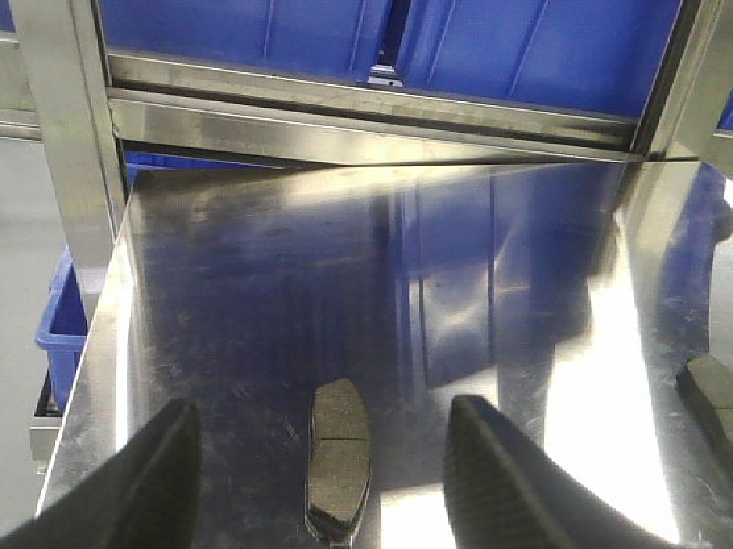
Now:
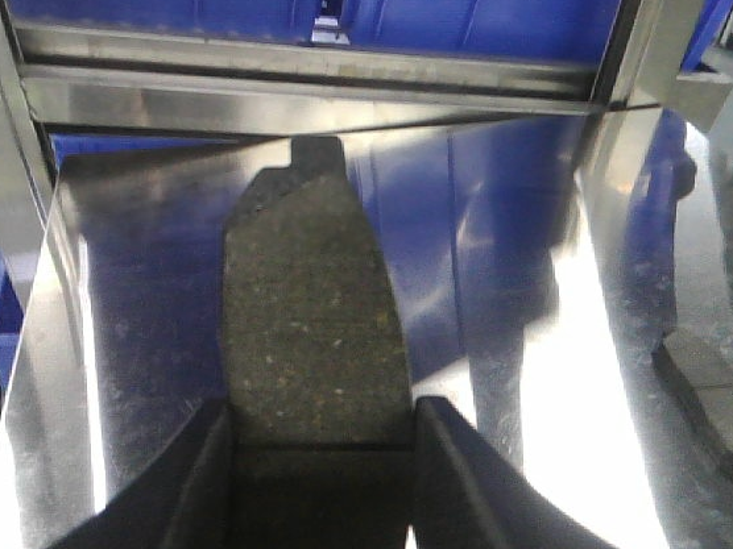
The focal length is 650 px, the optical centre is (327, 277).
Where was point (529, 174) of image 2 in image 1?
[567, 212]
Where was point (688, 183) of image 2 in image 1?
[727, 230]
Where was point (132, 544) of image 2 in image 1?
on the gripper
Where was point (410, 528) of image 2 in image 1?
moved
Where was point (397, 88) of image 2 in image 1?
[445, 129]
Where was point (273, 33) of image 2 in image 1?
[333, 74]
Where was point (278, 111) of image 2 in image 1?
[334, 142]
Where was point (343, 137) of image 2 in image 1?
[392, 169]
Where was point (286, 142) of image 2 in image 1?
[339, 170]
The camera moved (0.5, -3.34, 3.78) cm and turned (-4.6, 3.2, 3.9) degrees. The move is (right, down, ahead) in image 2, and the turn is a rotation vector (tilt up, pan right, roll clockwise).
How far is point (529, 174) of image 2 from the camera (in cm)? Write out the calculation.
In image 1: (567, 212)
Lens distortion: small
Corrected for the turn = (567, 212) rotated by (4.6, -3.2, -3.9) degrees = (523, 146)
Disparity in y = 146 - 174 = -28 px
Pixels from centre = 146 - 277 = -131 px
Depth = (focal length × move down - pixels from centre × move ahead) / disparity = (650 × (-3.34) - (-131) × 3.78) / (-28) = (-2171 - (-495.18)) / (-28) = -1675.82 / (-28) = 59.9 cm
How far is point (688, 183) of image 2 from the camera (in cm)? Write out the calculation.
In image 1: (727, 230)
Lens distortion: small
Corrected for the turn = (727, 230) rotated by (4.6, -3.2, -3.9) degrees = (677, 154)
Disparity in y = 154 - 183 = -29 px
Pixels from centre = 154 - 277 = -123 px
Depth = (focal length × move down - pixels from centre × move ahead) / disparity = (650 × (-3.34) - (-123) × 3.78) / (-29) = (-2171 - (-464.94)) / (-29) = -1706.06 / (-29) = 58.8 cm
